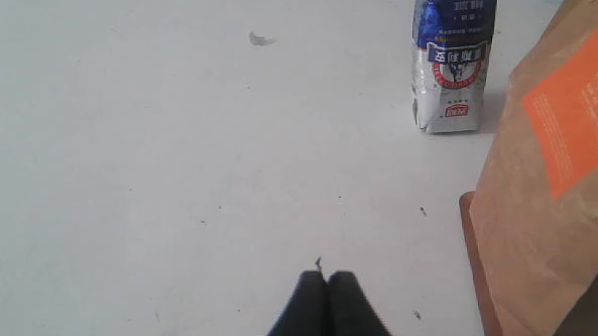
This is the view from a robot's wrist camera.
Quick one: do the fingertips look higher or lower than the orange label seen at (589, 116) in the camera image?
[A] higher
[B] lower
B
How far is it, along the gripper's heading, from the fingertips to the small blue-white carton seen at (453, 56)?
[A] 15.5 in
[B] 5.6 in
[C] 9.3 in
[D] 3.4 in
C
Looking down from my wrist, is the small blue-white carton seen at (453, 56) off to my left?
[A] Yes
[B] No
B
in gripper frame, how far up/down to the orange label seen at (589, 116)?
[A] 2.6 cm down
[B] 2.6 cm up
B
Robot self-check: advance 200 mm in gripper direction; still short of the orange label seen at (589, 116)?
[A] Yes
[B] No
B
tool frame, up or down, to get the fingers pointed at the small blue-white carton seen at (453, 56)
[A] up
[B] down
A
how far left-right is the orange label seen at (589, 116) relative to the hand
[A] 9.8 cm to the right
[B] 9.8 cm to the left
A
